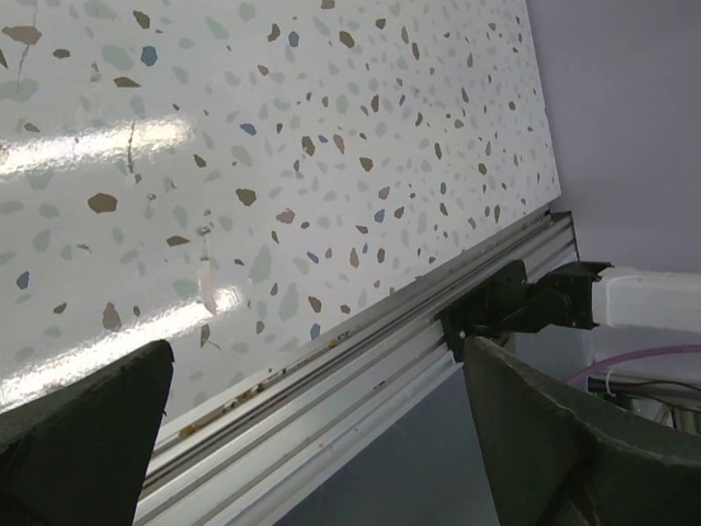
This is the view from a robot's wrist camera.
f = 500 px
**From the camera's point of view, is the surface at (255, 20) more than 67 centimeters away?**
No.

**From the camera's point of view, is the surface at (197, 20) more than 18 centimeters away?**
Yes.

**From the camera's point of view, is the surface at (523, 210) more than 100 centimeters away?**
No.

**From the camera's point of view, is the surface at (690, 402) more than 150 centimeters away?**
No.

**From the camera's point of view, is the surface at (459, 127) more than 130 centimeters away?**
No.

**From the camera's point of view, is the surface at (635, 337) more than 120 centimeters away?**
No.

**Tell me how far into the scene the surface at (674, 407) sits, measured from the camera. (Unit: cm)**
81.9 centimeters.

